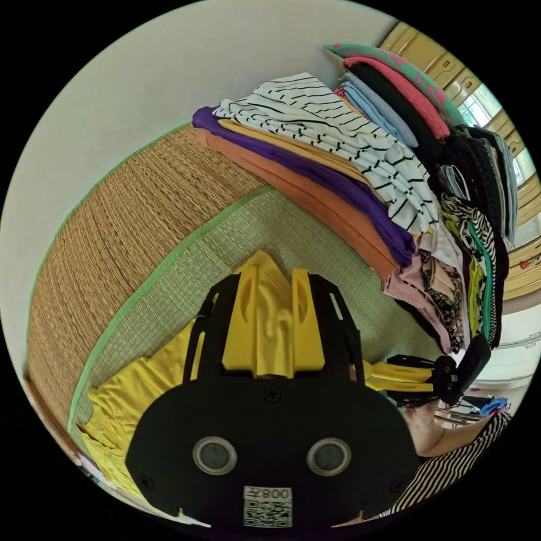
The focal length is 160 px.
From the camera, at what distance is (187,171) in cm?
31.6

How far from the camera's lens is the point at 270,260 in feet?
1.04

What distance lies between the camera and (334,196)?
10.62 inches

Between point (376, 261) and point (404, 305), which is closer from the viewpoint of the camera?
point (376, 261)

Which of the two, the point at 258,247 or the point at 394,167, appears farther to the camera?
the point at 258,247

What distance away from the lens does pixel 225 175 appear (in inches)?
13.26

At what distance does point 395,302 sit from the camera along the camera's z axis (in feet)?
1.27

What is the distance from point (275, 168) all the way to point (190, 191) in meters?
0.20

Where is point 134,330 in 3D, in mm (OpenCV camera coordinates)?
(-280, 111, 238)

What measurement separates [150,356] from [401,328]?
0.66m

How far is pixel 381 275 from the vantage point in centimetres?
32.8

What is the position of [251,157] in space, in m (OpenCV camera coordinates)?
(-0.047, -0.257, 0.289)

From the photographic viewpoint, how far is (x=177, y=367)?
0.801 ft

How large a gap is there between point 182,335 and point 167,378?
0.337ft

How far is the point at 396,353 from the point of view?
14.29 inches

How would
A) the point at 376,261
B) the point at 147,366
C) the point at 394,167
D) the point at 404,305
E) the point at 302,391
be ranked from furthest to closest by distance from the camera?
the point at 404,305 → the point at 376,261 → the point at 147,366 → the point at 394,167 → the point at 302,391

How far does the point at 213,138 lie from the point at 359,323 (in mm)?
581

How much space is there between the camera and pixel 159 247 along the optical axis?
27.7 centimetres

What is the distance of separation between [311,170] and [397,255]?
0.23 m

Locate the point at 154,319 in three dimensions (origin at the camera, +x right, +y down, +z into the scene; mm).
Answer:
(-231, 86, 253)

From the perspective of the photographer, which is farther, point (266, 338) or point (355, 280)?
point (355, 280)

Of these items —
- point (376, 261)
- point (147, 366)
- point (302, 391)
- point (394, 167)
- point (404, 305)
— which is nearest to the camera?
point (302, 391)

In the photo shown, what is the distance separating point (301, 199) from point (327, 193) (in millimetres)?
67
